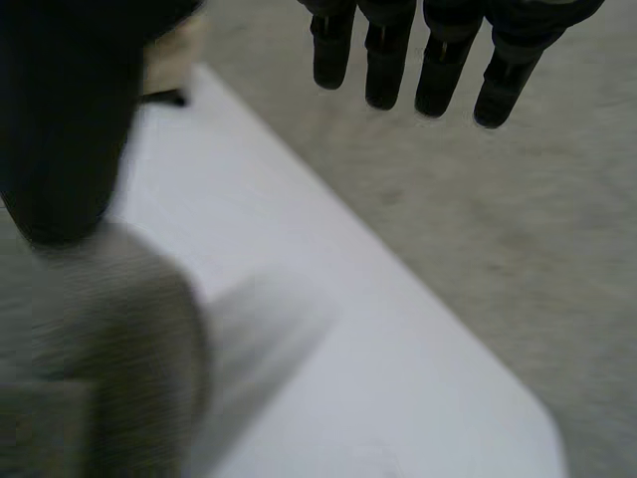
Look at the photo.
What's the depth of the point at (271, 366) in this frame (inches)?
Estimated at 12.7 in.
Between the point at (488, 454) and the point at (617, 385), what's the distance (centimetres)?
Around 31.0 cm, point to point.
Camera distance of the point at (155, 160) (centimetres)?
42.4 cm or so.
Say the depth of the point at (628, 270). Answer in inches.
I'd say 21.7 in.
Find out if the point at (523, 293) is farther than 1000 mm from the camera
no
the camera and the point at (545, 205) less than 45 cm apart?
no
